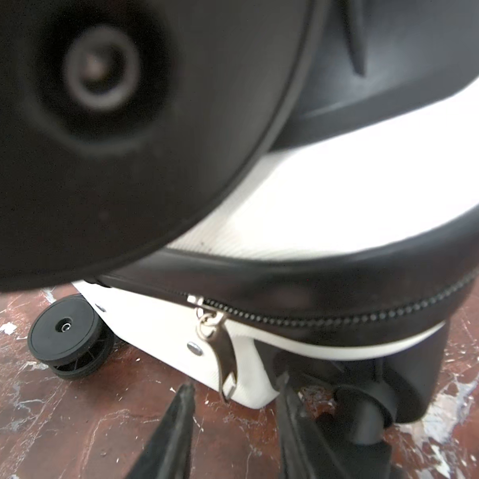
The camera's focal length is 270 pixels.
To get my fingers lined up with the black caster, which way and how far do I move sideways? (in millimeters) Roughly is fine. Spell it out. one hundred thirty-three millimetres to the left
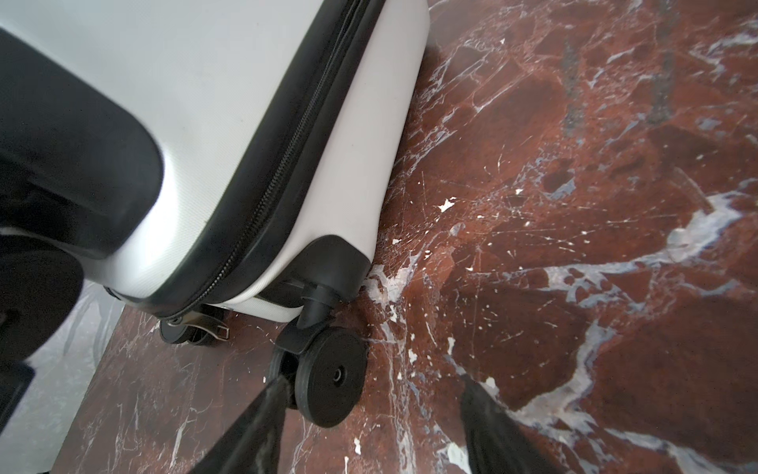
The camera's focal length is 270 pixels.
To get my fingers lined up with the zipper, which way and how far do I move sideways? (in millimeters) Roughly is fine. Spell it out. forty-four millimetres to the left
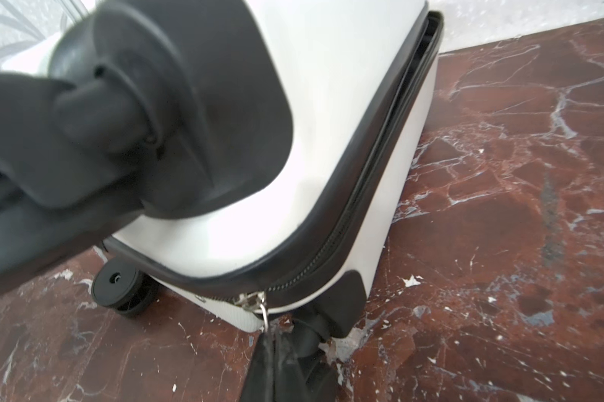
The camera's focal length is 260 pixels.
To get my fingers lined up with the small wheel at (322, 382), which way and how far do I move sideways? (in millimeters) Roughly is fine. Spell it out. thirty-three millimetres to the right
